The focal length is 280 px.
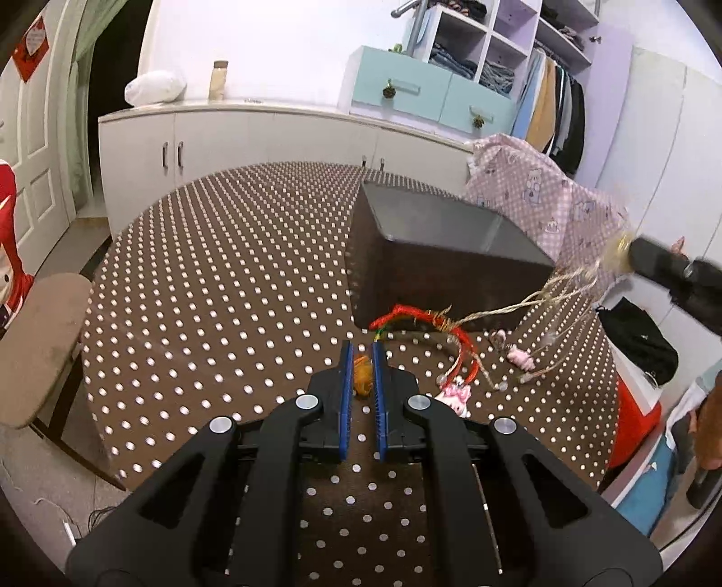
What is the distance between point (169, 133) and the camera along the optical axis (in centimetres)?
71.2

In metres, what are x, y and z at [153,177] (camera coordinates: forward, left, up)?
(0.786, 0.798, 0.387)

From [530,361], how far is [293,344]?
16.7 centimetres

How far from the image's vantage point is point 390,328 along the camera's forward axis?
18.0 cm

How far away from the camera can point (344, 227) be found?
0.930 feet

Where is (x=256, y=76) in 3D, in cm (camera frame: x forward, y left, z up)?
(100.1, 50.7, 96.4)

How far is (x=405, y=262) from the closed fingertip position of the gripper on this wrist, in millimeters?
52

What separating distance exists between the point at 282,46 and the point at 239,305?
1379mm

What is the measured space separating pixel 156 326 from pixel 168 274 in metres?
0.05

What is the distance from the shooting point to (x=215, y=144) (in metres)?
0.79

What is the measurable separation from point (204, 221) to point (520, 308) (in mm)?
289

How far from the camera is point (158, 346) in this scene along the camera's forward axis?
12.3cm

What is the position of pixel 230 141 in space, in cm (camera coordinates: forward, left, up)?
(80.0, 45.7, 47.6)

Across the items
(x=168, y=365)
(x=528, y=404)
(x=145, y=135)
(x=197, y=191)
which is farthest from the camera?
(x=145, y=135)

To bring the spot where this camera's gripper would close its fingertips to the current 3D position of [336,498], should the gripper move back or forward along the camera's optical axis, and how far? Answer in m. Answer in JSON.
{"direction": "back", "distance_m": 0.040}

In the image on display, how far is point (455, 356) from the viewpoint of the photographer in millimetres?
174

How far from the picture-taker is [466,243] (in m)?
0.15

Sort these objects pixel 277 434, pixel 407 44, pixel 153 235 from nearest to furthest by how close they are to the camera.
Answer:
1. pixel 277 434
2. pixel 153 235
3. pixel 407 44

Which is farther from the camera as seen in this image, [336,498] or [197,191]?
[197,191]

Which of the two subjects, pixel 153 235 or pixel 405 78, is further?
pixel 405 78

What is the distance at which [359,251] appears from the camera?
0.603ft

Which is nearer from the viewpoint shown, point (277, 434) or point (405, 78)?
point (277, 434)

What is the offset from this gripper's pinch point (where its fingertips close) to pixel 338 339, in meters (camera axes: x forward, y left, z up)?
(0.034, 0.015, -0.002)

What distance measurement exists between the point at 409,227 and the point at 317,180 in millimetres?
272

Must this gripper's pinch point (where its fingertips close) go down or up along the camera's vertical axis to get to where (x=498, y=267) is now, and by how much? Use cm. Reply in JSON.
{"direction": "up", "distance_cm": 4.2}

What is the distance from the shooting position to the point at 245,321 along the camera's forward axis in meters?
0.16

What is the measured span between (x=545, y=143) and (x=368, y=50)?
0.88 m
